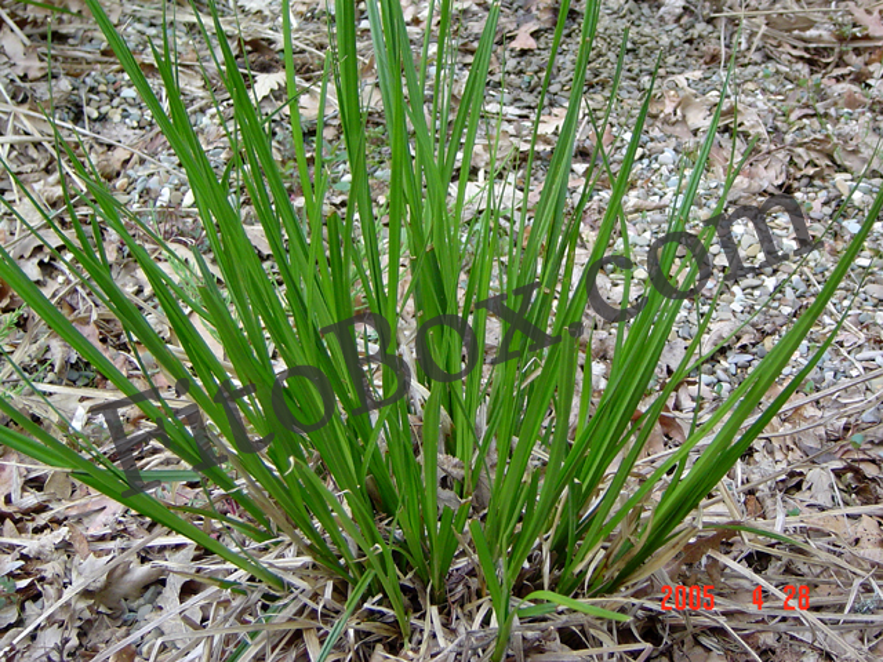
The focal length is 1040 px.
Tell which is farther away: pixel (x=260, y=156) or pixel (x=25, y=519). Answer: Pixel (x=25, y=519).
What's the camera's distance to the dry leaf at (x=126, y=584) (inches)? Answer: ~33.4 in.
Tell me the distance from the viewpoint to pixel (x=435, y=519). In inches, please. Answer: ~26.9 in.
